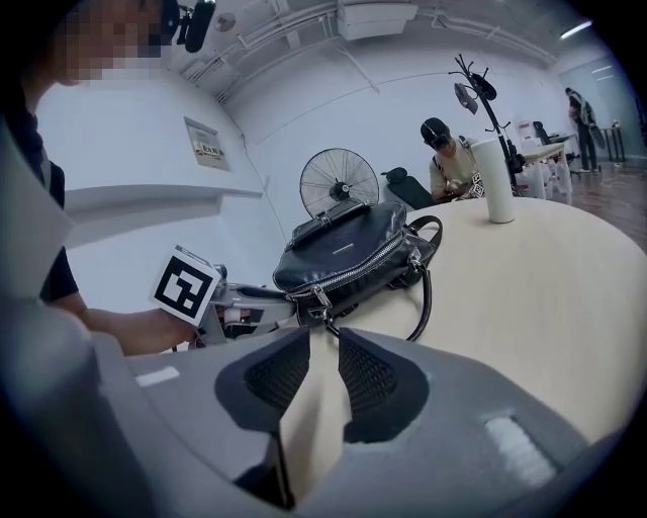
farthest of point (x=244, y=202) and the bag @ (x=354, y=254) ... point (x=244, y=202)
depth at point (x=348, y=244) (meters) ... 0.25
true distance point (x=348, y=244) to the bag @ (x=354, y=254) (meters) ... 0.04
